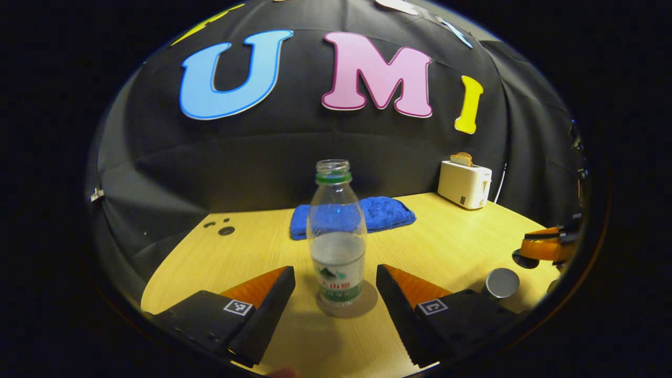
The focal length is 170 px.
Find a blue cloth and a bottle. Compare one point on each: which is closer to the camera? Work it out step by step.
Blue cloth: pixel (388, 214), depth ≈ 45.1 cm
Bottle: pixel (337, 223), depth ≈ 14.4 cm
Depths: 14.4 < 45.1
Closer to the camera: bottle
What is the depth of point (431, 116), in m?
0.451
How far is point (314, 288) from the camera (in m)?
0.240
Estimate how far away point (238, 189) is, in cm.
43.1
